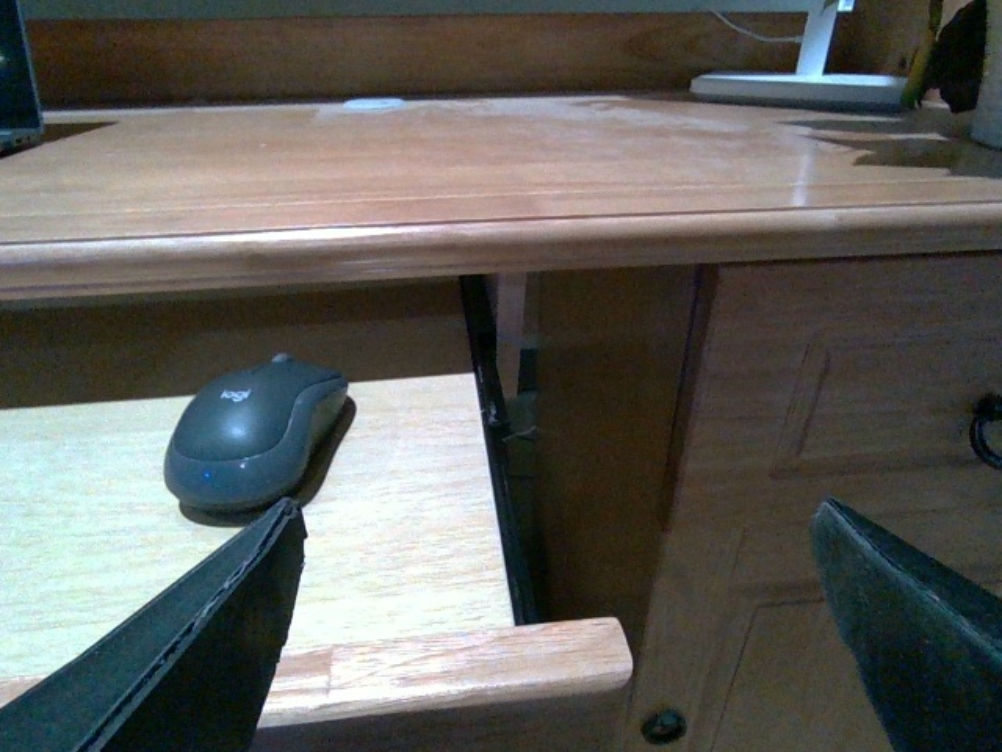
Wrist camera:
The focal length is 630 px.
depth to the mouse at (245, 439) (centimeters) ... 22.5
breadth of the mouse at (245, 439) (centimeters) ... 5.3
